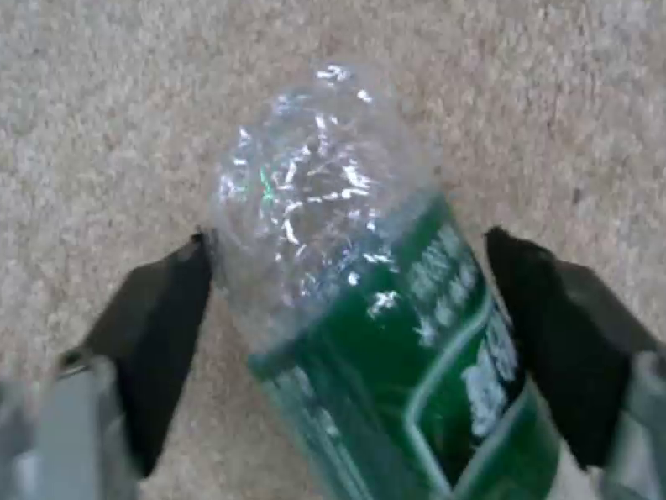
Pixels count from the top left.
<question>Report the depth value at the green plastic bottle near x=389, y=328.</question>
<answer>3.8 in</answer>
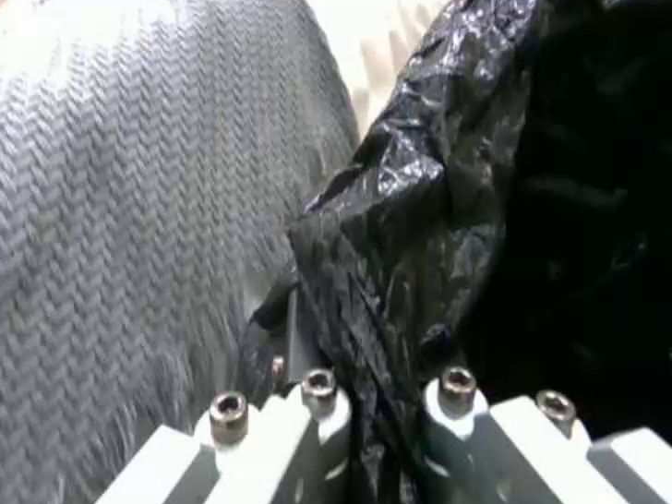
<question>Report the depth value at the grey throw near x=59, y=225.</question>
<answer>6.9 in</answer>
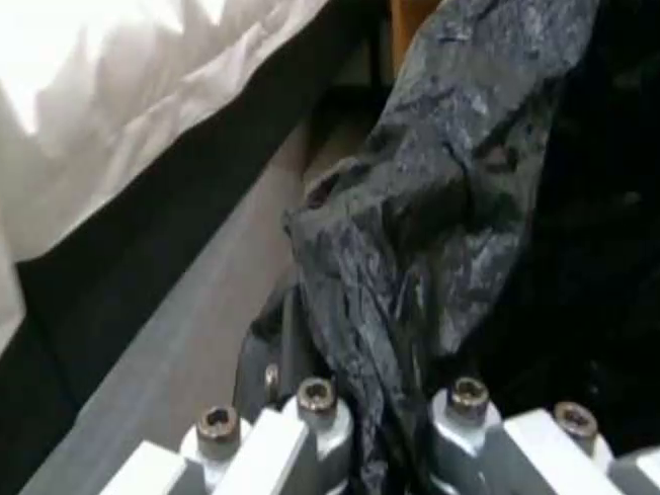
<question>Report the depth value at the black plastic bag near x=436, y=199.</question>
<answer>4.5 in</answer>
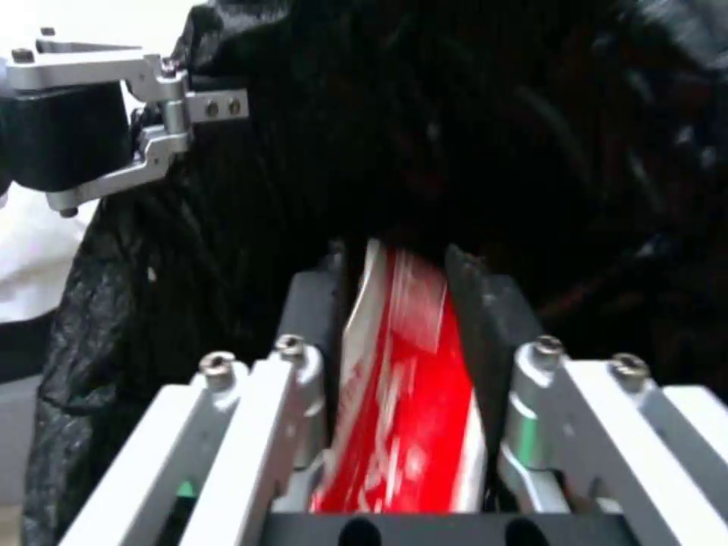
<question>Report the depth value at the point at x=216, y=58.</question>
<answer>7.6 in</answer>
